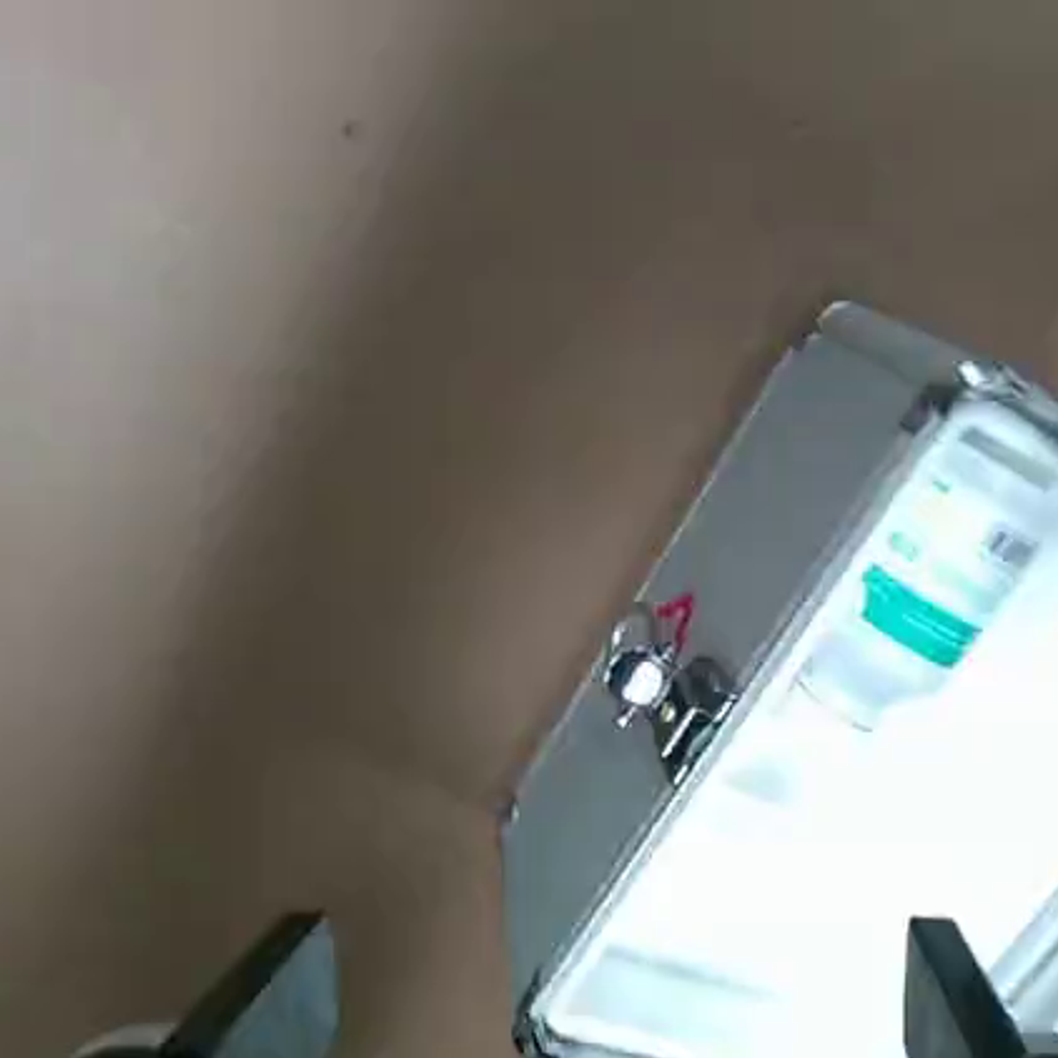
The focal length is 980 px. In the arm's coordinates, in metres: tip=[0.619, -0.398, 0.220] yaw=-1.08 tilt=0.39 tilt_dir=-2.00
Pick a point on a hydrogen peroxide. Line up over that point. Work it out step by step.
Hydrogen peroxide: at (933, 590)
Going straight down, the gripper lands at: (516, 507)
Offset right in the image ≈ 0.101 m
Offset up in the image ≈ 0.007 m (measured parallel to the ground, though from here the point appears below the landing spot)
Image right, in the arm's axes = (cos(yaw), sin(yaw)) = (cos(-1.08), sin(-1.08)) = (0.471, -0.882)
Image up, in the arm's axes = (-sin(yaw), cos(yaw)) = (0.882, 0.471)
Move = offset right * image right + offset up * image up = 0.101 * (0.471, -0.882) + 0.007 * (0.882, 0.471) = (0.054, -0.086) m
Target = tip + move = (0.619, -0.398) + (0.054, -0.086) = (0.673, -0.484) m
Distance to move = sqrt(0.054^2 + (-0.086)^2) = 0.102 m
Lined up to begin with (within 0.02 m)? 0.102 >= 0.02, so no
